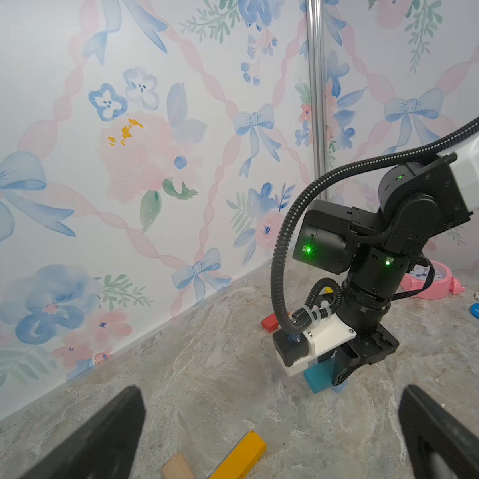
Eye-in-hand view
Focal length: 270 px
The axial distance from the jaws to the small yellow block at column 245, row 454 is 14 cm.
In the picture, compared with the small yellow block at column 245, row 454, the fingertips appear higher.
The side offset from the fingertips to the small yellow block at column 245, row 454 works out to 4 cm left.
